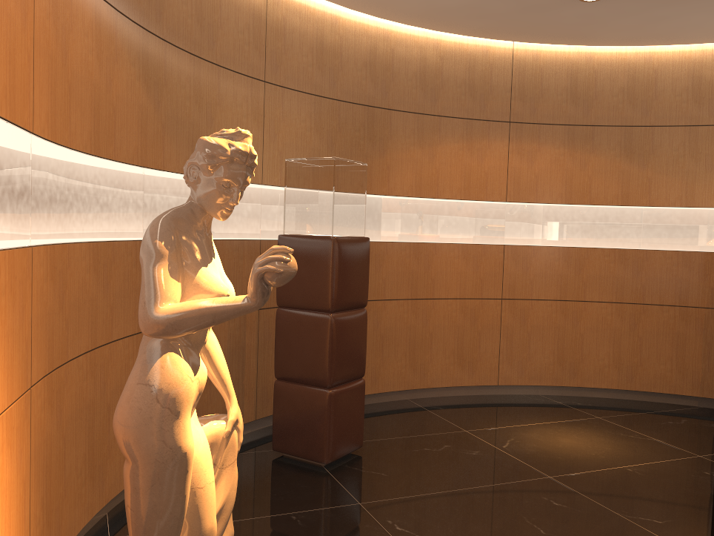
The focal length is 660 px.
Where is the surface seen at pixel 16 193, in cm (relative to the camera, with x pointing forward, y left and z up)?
(217, 113, 25)

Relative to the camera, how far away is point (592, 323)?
249 inches

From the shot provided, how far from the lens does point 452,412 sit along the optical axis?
5.68 meters

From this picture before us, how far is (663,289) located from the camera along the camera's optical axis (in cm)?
619

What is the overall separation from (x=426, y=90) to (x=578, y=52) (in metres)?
1.55

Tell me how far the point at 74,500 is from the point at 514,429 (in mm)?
3419

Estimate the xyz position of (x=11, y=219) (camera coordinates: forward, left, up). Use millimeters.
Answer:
(2120, 1123, 156)

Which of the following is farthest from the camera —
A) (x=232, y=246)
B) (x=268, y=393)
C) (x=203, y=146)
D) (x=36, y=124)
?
(x=268, y=393)

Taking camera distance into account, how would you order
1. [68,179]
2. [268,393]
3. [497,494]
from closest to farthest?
[68,179] → [497,494] → [268,393]

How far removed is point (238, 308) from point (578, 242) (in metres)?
5.19

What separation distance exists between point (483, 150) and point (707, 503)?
3.44 metres

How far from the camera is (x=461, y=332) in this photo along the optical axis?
6179mm

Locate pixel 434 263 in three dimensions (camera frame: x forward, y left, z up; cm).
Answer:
(603, -71, 4)

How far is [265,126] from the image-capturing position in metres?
4.79

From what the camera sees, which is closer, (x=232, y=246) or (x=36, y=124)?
(x=36, y=124)

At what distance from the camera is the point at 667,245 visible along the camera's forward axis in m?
6.17

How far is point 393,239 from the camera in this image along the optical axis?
19.1 ft

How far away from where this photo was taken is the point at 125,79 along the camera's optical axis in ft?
11.0

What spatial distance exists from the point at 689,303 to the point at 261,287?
5560mm

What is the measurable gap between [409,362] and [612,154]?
274 cm

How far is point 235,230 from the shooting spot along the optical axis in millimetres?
4591

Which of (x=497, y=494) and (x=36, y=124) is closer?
(x=36, y=124)
